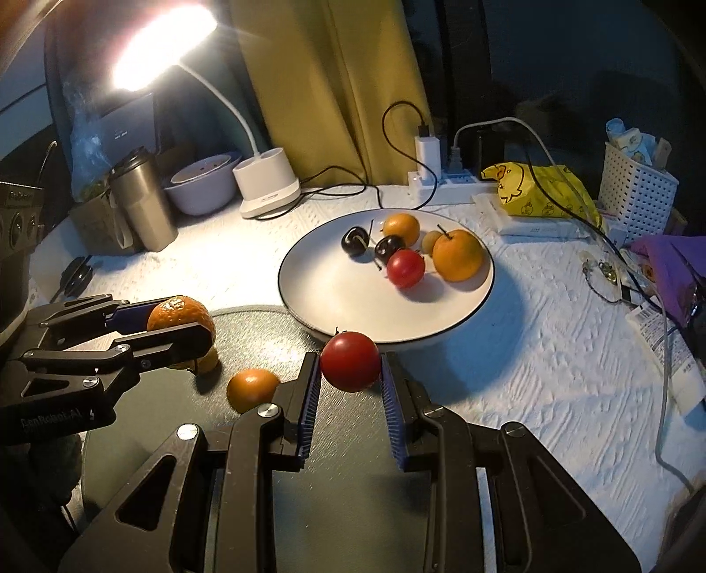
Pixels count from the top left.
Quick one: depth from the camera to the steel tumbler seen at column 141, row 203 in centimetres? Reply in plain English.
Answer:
From the viewpoint of this photo, the steel tumbler seen at column 141, row 203 is 30.6 cm away.
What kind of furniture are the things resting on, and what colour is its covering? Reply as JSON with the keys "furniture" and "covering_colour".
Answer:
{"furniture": "table", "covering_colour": "white"}
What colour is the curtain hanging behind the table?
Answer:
Mustard yellow
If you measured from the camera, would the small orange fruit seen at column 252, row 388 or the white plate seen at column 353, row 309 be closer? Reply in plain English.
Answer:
Looking at the small orange fruit seen at column 252, row 388 and the white plate seen at column 353, row 309, the camera sits closer to the small orange fruit.
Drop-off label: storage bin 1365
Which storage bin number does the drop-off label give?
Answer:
Bin 1365
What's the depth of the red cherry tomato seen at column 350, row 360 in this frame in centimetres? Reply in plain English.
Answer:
The red cherry tomato seen at column 350, row 360 is at a depth of 11.1 cm.
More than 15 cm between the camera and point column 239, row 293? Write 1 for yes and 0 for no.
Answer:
1
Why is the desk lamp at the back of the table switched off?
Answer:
The desk lamp isn't off; it is lit and shining brightly.
